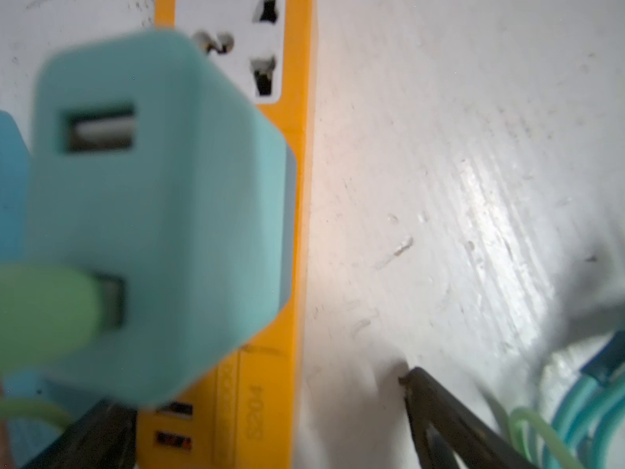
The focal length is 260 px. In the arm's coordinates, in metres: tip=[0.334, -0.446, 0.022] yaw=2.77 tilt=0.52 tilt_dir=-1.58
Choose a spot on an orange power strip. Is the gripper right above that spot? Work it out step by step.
Orange power strip: at (229, 423)
Going straight down, the gripper lands at: (276, 379)
Gap right in the image ≈ -0.009 m
Gap up in the image ≈ -0.001 m
Image right, in the arm's axes = (cos(yaw), sin(yaw)) = (cos(2.77), sin(2.77)) = (-0.932, 0.363)
Image up, in the arm's axes = (-sin(yaw), cos(yaw)) = (-0.363, -0.932)
Move = gap right * image right + gap up * image up = -0.009 * (-0.932, 0.363) + (-0.001) * (-0.363, -0.932) = (0.009, -0.002) m
Goal = tip + move = (0.334, -0.446) + (0.009, -0.002) = (0.343, -0.448) m
Distance to move = sqrt(0.009^2 + (-0.002)^2) = 0.009 m
Lined up (within 0.02 m)? 0.009 < 0.02, so yes
